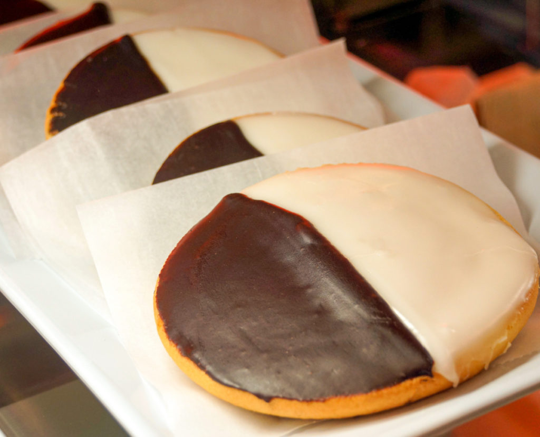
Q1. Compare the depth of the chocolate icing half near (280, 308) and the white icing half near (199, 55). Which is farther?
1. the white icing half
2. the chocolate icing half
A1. 1

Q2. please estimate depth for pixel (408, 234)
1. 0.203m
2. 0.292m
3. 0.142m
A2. 2

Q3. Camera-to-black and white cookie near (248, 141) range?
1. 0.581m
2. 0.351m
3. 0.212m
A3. 2

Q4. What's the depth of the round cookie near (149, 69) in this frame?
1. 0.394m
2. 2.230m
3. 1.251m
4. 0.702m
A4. 1

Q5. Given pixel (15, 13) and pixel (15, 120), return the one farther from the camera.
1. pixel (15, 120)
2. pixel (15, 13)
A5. 2

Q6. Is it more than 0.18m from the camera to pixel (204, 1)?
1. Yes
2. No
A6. 1

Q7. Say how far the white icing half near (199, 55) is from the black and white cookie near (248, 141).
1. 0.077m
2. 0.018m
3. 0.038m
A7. 1

